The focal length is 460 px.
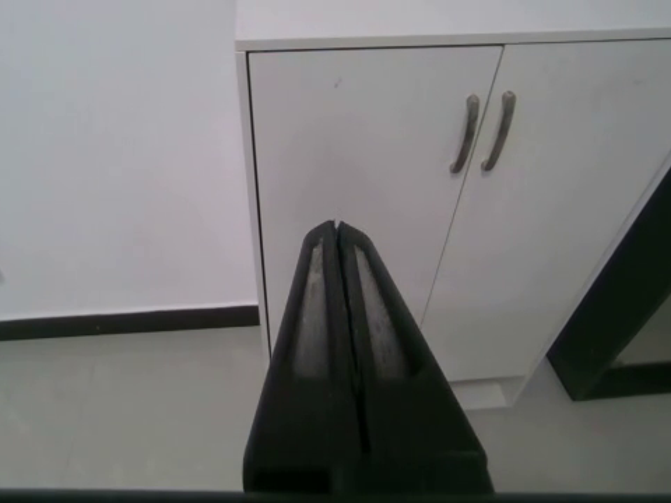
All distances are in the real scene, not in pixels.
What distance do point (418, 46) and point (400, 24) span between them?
0.092 feet

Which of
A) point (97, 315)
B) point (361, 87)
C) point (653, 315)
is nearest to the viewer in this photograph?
point (361, 87)

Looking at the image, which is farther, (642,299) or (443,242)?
(642,299)

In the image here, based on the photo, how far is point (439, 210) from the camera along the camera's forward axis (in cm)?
55.1

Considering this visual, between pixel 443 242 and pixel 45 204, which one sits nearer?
pixel 443 242

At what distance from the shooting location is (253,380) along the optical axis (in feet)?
3.148

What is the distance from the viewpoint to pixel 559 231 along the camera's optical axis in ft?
2.003

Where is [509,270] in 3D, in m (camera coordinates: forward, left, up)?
(0.650, -0.237, -0.026)

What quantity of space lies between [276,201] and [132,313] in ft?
2.119

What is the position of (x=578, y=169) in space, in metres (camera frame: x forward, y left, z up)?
(0.543, -0.274, 0.093)

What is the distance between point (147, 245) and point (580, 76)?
73.4cm

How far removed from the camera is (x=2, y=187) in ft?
2.363

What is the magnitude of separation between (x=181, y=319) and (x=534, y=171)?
0.782m

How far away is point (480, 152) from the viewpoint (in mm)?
502

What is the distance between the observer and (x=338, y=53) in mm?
395

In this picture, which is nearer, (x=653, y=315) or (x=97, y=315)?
(x=653, y=315)

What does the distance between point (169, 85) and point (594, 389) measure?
100.4 centimetres

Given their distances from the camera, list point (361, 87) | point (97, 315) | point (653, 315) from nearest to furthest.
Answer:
point (361, 87) → point (653, 315) → point (97, 315)

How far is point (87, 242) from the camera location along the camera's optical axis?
2.716 ft

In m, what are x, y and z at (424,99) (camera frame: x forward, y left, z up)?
(0.445, -0.083, 0.144)

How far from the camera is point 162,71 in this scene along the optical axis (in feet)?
2.088

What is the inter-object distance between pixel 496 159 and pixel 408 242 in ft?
0.461

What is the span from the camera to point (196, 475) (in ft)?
2.705
